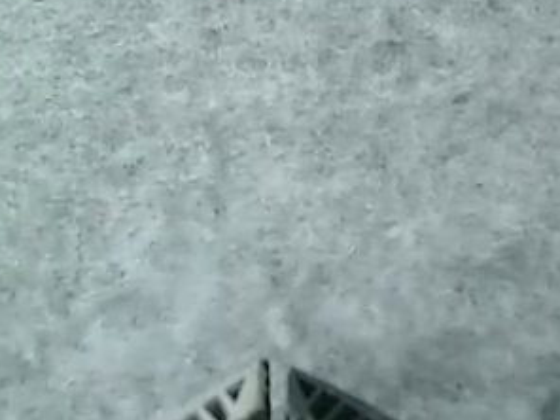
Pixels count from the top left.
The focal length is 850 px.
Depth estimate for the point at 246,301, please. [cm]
17.9 cm
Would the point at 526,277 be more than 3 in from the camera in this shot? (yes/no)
yes
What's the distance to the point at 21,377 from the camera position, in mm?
179 mm
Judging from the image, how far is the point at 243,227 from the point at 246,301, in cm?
1.7 cm
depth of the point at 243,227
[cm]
18.6 cm
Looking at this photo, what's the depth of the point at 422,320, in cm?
17.1 cm
